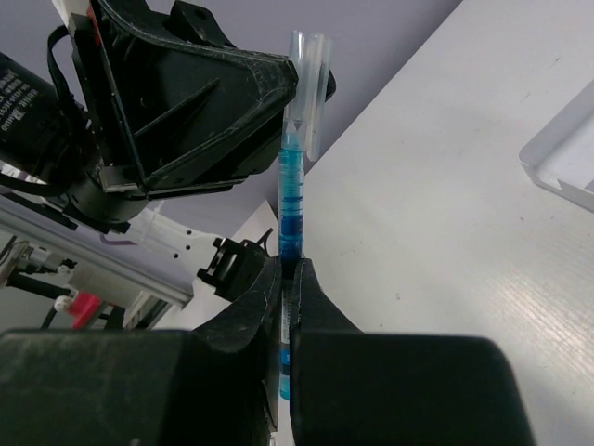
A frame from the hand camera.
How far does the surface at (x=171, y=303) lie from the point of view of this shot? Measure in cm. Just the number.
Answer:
84.1
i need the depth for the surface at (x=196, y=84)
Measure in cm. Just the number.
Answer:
15.0
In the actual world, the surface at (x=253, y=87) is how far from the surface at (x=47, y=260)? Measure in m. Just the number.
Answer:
0.990
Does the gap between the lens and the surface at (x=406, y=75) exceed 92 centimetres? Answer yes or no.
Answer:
no
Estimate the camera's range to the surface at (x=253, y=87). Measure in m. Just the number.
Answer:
0.130
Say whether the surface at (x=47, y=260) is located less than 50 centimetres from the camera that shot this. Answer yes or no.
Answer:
no
